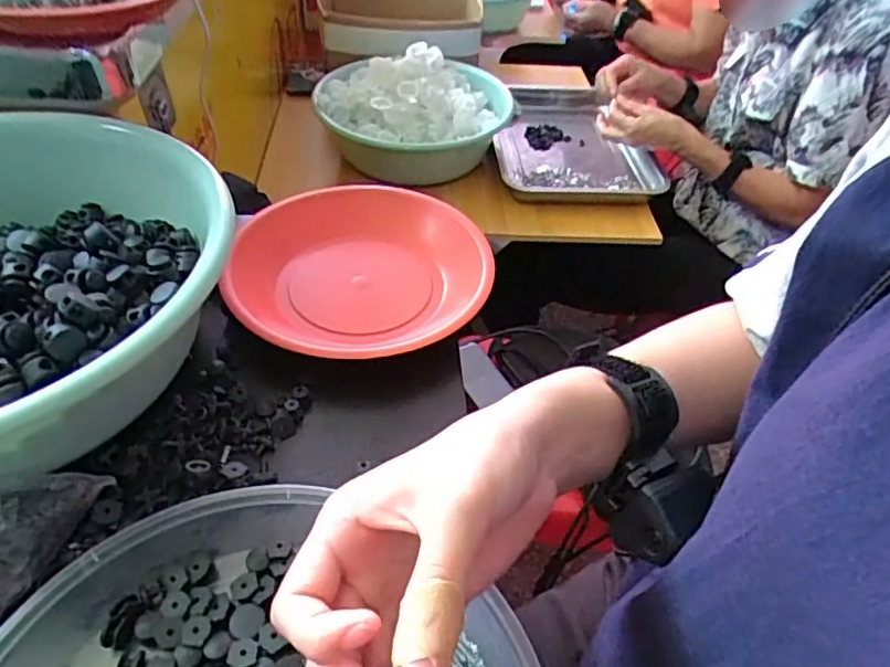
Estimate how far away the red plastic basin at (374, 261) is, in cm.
46.9
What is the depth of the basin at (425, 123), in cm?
99.5
